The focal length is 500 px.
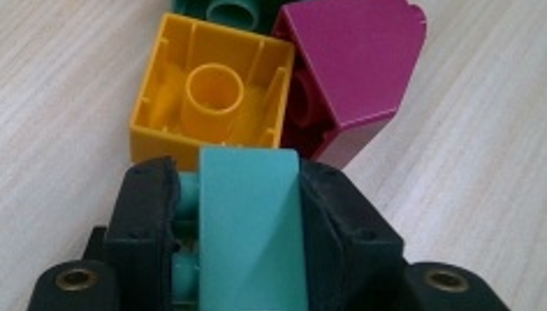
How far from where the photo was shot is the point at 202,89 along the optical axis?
0.118 meters

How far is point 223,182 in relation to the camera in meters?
0.089

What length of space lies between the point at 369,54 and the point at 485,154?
0.182 feet

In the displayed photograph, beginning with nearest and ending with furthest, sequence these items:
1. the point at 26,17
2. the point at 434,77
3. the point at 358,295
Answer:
the point at 358,295
the point at 26,17
the point at 434,77

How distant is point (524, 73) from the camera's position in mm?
164

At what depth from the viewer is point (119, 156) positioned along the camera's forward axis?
0.124m

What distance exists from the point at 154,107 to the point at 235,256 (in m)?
0.046

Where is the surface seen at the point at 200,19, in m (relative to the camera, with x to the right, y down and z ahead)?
(-0.019, -0.035, 0.129)

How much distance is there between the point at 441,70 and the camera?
0.519 feet

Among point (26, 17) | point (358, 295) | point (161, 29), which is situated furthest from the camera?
point (26, 17)

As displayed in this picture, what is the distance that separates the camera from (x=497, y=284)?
0.134m

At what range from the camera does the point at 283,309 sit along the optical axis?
0.270ft

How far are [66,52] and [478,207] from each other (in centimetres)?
11.8

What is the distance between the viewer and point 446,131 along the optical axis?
0.492 ft

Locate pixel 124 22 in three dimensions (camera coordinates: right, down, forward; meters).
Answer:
(-0.043, -0.038, 0.141)

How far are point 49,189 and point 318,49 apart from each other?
0.071m

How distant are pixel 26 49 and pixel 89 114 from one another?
27mm

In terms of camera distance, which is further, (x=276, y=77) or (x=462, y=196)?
(x=462, y=196)

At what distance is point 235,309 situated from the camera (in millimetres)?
80

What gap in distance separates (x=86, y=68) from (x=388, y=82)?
0.077 m

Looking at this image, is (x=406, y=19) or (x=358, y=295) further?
(x=406, y=19)

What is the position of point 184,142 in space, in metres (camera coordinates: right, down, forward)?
(-0.017, -0.002, 0.092)

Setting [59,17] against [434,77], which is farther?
[434,77]
